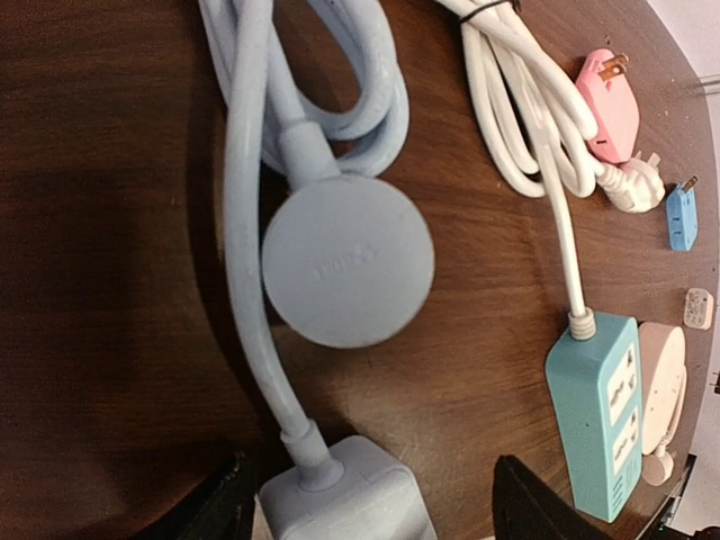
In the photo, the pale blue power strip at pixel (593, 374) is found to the right of the gripper.
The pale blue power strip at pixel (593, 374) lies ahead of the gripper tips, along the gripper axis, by 5 cm.
